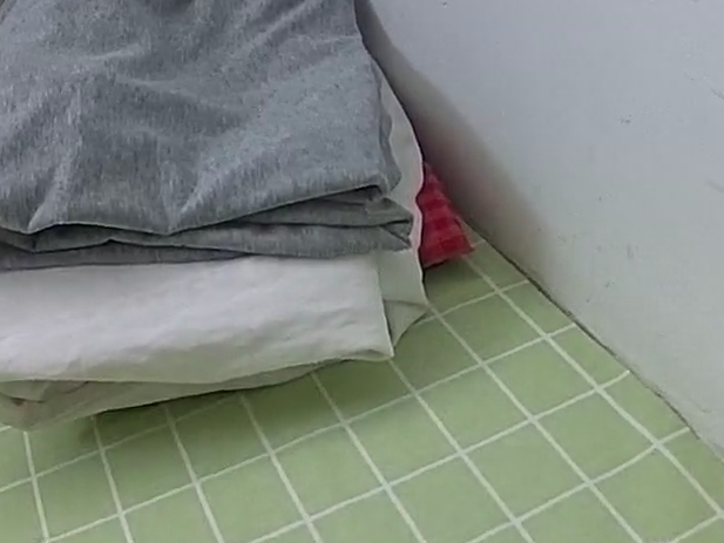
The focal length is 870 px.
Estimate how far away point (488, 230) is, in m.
0.490
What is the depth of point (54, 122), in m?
0.369
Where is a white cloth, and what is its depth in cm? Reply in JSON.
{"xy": [63, 343], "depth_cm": 35.9}
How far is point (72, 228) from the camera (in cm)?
37.6
